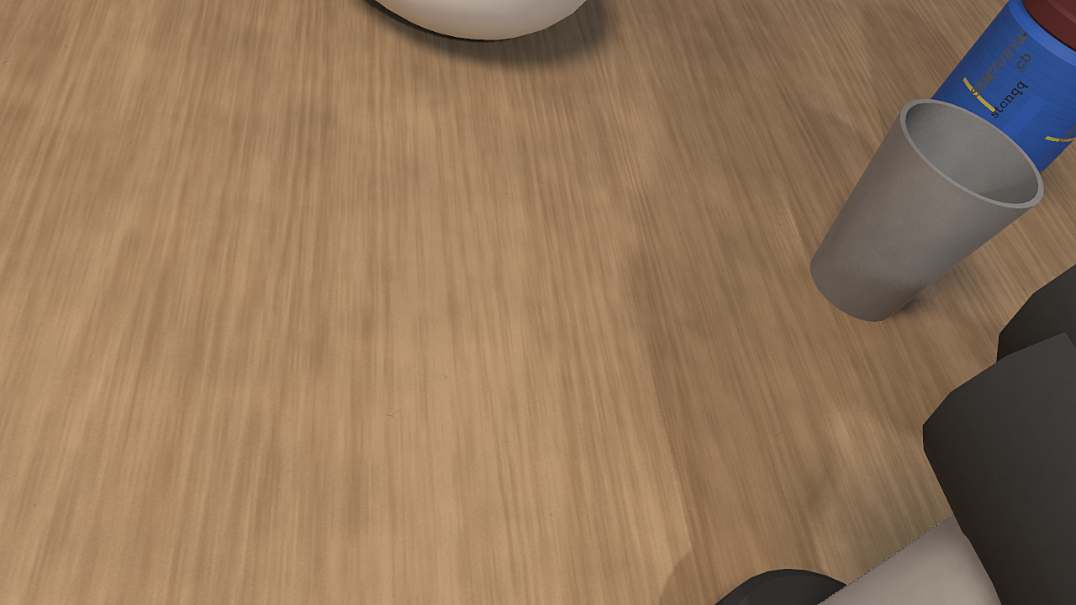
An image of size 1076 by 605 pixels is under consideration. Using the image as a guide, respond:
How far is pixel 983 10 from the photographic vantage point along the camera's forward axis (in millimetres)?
835

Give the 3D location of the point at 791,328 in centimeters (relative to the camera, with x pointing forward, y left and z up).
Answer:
(45.6, -13.7, -1.4)

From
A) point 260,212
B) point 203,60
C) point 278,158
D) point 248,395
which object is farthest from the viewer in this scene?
point 203,60

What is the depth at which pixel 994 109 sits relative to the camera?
0.518 meters

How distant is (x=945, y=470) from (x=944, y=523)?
0.027 metres

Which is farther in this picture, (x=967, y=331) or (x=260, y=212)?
(x=967, y=331)

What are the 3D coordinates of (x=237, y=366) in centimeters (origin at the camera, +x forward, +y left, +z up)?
(34.1, 12.1, -2.6)

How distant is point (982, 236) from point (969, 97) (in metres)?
0.158

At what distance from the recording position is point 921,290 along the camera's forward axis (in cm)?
45.8

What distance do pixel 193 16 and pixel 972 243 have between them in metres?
0.430

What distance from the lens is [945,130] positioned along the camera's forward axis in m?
0.453

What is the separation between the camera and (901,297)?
45.8 centimetres

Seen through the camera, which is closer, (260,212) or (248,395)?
(248,395)

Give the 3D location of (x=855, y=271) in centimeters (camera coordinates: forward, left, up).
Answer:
(45.7, -17.1, 1.7)

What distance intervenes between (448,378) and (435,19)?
22.7 cm

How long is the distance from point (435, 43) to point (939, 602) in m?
0.421

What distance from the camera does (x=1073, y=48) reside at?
48.1cm

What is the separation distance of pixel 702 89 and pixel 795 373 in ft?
0.775

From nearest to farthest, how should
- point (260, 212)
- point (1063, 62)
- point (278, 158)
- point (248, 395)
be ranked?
point (248, 395), point (260, 212), point (278, 158), point (1063, 62)

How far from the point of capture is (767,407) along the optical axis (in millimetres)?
414

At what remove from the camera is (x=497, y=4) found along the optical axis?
46.6cm

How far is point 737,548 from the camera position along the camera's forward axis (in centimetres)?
35.8

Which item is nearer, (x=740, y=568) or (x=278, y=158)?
(x=740, y=568)
